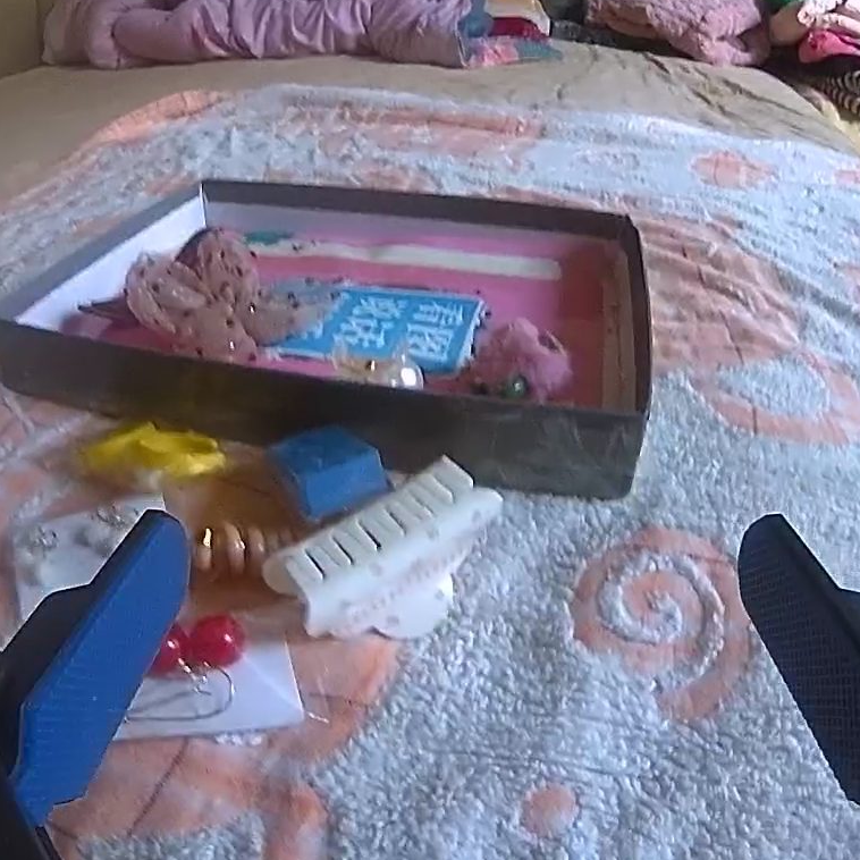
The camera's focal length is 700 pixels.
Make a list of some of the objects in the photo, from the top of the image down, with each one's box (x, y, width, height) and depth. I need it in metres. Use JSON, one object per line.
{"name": "pink fluffy hair tie", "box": [466, 319, 107, 83], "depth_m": 0.287}
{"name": "yellow hair clip", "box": [81, 422, 148, 61], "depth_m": 0.232}
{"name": "blue box", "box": [268, 427, 120, 95], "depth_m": 0.219}
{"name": "white plastic hair clip", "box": [262, 457, 239, 182], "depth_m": 0.197}
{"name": "red cherry earring", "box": [130, 614, 117, 110], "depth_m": 0.177}

